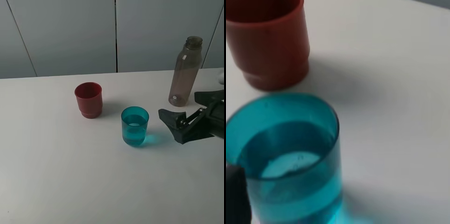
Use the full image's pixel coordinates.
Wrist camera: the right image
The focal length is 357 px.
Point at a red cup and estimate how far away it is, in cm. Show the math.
Position in the image: (264, 32)
Edge pixels: (231, 50), (305, 20)
Apparent span = √((305 − 231)² + (50 − 20)²) = 80 px
Real span ≈ 7.3 cm
Depth = focal length × real span / apparent span = 357 × 7.3 / 80 = 32.6 cm
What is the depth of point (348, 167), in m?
0.302
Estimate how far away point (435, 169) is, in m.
0.302
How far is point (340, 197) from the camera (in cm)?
26.6
